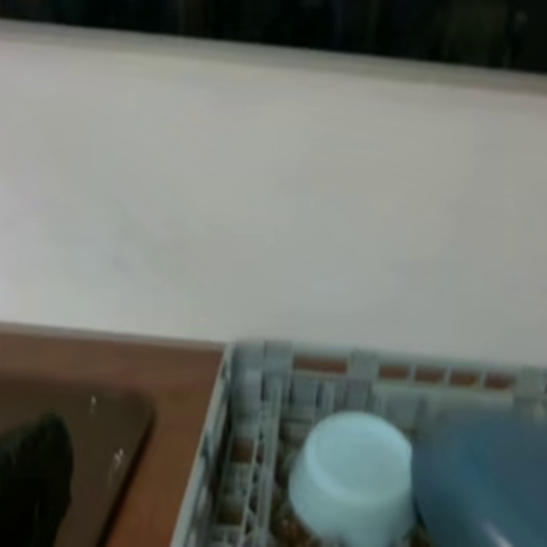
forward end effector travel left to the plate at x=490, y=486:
20.0 centimeters.
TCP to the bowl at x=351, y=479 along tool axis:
22.0 centimeters.
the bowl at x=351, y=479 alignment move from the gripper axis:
3.7 centimeters to the right; 24.7 centimeters down.
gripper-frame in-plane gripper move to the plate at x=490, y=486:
14.0 centimeters to the right; 23.2 centimeters down.
